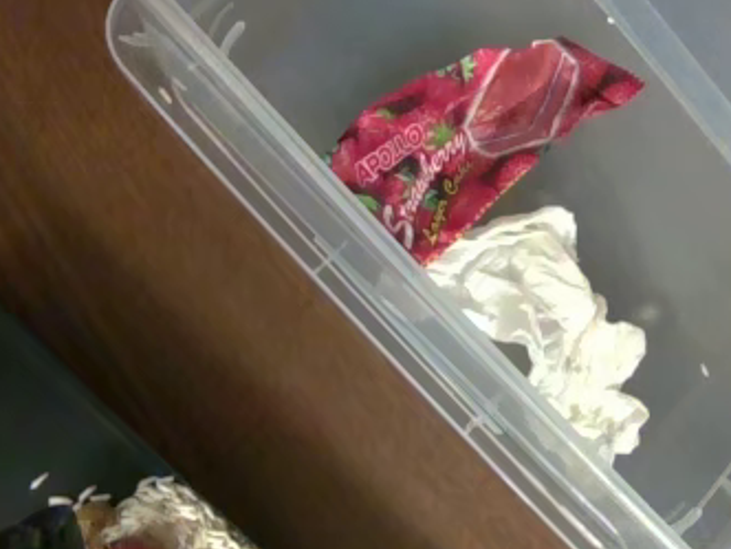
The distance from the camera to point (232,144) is 0.27 metres.
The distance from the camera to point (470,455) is 0.28 metres.
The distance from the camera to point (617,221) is 0.30 metres.
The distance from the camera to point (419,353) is 0.28 metres.
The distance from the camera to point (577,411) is 0.27 metres.
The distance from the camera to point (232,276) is 0.27 metres.
